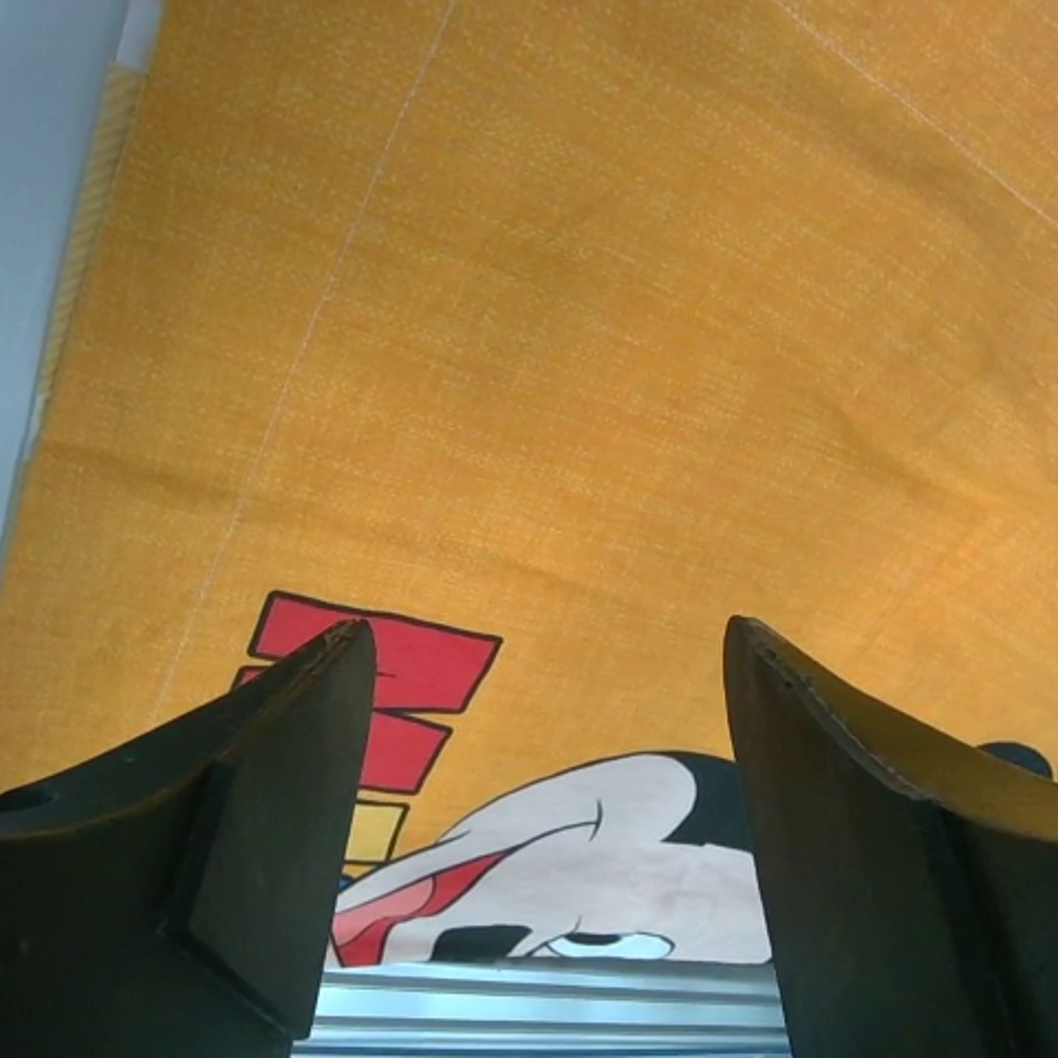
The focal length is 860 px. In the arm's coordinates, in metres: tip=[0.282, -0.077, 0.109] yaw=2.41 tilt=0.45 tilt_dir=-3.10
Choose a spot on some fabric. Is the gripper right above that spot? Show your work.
Fabric: at (552, 340)
Spot straight below the gripper: (432, 421)
Offset right in the image ≈ 0.033 m
Offset up in the image ≈ 0.019 m
Image right, in the arm's axes = (cos(yaw), sin(yaw)) = (cos(2.41), sin(2.41)) = (-0.744, 0.668)
Image up, in the arm's axes = (-sin(yaw), cos(yaw)) = (-0.668, -0.744)
Move = offset right × image right + offset up × image up = 0.033 × (-0.744, 0.668) + 0.019 × (-0.668, -0.744) = (-0.037, 0.008) m
New position = tip + move = (0.282, -0.077) + (-0.037, 0.008) = (0.245, -0.069) m
Length of the move = √((-0.037)² + 0.008²) = 0.038 m
Lined up (within 0.02 m)? 0.038 ≥ 0.02, so no
